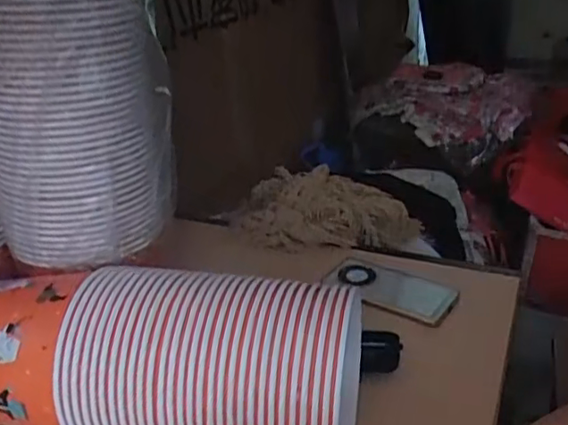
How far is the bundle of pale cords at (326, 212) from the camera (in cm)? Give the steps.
Edge pixels: (232, 223), (417, 220)
True span ≈ 28.2 cm
Span in pixels = √((417 - 232)² + (223 - 220)²) = 185 px
Focal length ≈ 590 px
Distance = focal length · true span / span in pixels = 590 · 28.2 / 185 = 89.9 cm
